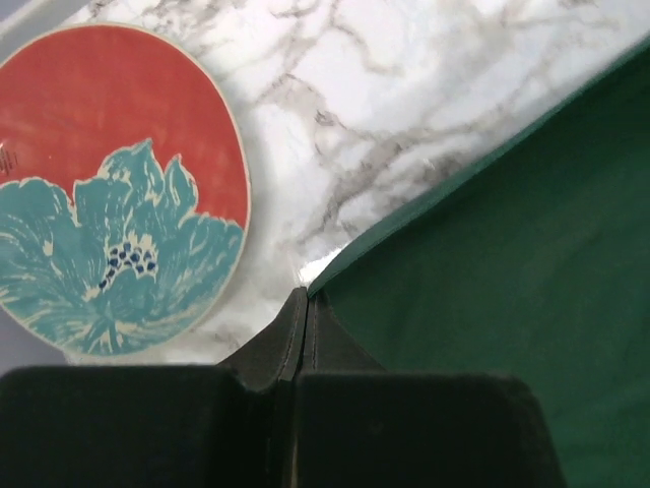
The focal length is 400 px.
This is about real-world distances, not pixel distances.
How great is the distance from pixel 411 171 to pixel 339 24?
0.10 m

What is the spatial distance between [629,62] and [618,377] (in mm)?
175

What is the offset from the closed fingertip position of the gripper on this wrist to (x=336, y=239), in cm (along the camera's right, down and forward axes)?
(1.2, -2.5, 10.6)

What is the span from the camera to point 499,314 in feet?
0.78

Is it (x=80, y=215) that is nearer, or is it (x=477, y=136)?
(x=477, y=136)

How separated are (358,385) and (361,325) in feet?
0.73

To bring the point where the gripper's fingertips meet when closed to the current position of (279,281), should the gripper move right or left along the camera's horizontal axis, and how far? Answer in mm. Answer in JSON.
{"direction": "left", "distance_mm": 25}

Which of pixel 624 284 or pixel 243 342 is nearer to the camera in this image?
pixel 624 284

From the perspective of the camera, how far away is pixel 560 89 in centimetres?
22.5

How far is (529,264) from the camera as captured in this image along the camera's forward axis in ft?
0.76

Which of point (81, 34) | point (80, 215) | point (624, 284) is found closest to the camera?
point (624, 284)

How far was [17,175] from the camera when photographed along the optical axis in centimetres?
27.7

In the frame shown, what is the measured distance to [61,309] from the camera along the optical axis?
0.27 metres

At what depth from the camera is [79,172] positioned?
27.4cm

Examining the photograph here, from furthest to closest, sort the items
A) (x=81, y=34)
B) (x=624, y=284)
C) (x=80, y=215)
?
1. (x=80, y=215)
2. (x=81, y=34)
3. (x=624, y=284)

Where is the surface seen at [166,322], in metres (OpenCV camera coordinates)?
(-0.105, 0.048, 0.257)

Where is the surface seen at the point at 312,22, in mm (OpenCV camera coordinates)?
(-10, -142, 248)

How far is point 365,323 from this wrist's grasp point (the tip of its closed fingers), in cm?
11.0

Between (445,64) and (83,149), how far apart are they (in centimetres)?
24.4

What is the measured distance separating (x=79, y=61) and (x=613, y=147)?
0.33 meters

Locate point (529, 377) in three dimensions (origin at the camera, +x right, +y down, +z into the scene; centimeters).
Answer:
(12.1, 7.7, 23.6)

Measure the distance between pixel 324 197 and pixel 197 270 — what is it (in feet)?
0.31

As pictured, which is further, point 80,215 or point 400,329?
point 80,215

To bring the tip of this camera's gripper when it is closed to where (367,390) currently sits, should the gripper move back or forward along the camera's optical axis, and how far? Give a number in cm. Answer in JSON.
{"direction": "back", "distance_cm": 11.7}

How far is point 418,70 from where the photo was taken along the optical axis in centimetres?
23.9

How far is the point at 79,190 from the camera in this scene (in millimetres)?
275

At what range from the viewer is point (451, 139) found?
9.37 inches
